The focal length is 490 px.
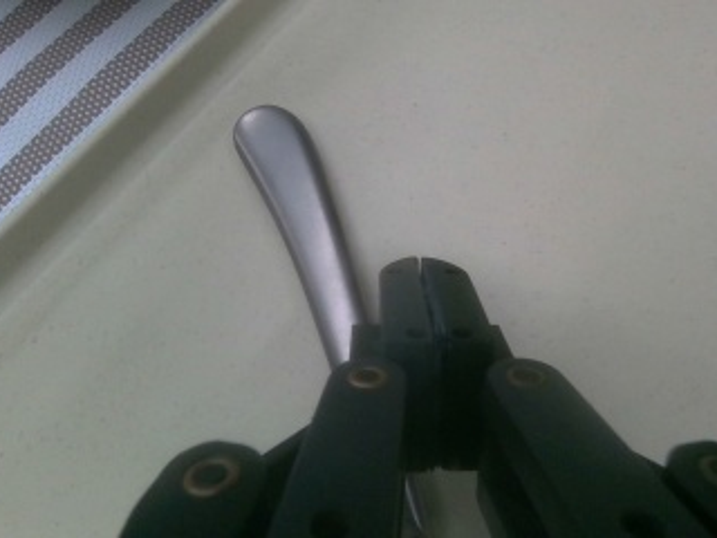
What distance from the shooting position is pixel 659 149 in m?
0.122

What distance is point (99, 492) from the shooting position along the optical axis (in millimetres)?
113

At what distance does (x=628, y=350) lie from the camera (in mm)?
110

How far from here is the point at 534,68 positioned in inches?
5.19

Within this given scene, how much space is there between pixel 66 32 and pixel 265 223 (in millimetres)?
97

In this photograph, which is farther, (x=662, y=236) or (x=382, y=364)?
(x=662, y=236)

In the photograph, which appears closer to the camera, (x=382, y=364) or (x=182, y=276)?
(x=382, y=364)

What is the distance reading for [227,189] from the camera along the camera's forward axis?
0.130 meters

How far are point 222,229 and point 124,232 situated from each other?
0.088 feet

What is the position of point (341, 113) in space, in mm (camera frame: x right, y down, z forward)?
(-4, -43, 133)

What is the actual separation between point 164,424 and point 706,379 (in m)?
0.126

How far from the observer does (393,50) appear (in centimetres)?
13.7

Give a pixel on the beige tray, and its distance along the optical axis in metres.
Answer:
(624, 169), 0.122 metres

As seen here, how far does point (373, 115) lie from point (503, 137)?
35mm

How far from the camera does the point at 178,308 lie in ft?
0.404

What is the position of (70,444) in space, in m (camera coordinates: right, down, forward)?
(-0.068, 0.042, 0.117)

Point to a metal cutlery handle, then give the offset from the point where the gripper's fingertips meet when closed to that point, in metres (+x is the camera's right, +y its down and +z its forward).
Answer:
(294,189), offset (-0.029, -0.028, 0.013)

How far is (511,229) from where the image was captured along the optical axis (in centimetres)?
12.0

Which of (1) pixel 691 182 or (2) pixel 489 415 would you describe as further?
(1) pixel 691 182
